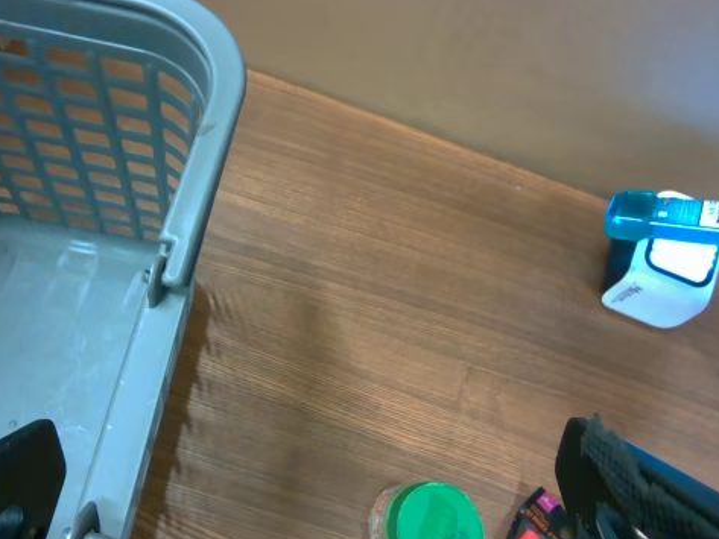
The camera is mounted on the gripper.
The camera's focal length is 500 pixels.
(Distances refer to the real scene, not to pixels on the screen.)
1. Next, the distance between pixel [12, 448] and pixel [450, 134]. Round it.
About 62 cm, straight-line.
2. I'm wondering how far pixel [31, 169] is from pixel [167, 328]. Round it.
Close to 28 cm.
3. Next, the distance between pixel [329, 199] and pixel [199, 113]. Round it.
Around 30 cm.
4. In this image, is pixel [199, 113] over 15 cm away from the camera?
yes
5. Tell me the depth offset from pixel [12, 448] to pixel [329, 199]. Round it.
49 cm more distance.
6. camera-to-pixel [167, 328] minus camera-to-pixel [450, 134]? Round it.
Depth difference is -45 cm.
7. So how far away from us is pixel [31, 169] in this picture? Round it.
It's 37 cm away.
